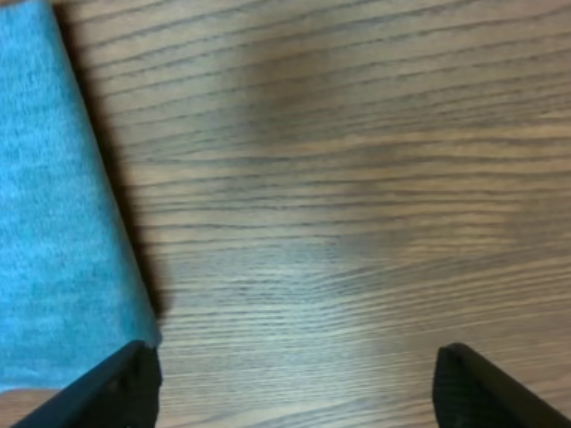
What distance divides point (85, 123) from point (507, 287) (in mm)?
234

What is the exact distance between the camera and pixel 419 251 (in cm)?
25.7

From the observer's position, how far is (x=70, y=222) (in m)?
0.24

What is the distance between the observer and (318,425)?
0.31 m

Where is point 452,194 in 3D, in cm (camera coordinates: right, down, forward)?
(8.5, -1.0, 24.4)

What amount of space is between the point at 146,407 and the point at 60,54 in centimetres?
17.4

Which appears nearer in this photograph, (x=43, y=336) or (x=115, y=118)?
(x=115, y=118)

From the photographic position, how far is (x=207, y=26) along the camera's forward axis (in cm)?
21.2

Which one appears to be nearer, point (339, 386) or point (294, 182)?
point (294, 182)

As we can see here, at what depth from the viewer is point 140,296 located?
0.26m

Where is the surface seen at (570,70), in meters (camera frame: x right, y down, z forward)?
(0.134, -0.067, 0.220)

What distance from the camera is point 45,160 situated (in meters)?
0.23

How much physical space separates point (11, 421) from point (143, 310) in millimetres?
126

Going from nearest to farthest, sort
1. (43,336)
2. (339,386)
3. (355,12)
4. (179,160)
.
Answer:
(355,12), (179,160), (43,336), (339,386)

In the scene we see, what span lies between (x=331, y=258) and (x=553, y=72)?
141 millimetres

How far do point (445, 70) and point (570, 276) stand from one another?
0.452 feet

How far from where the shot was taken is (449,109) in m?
0.23

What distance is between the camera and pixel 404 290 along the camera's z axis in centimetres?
26.7

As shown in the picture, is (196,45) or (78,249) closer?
(196,45)

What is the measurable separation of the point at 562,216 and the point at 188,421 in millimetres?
246

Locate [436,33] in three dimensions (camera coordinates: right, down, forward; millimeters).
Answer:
(68, -82, 213)

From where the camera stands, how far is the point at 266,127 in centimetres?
23.1

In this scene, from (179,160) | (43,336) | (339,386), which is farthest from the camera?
(339,386)
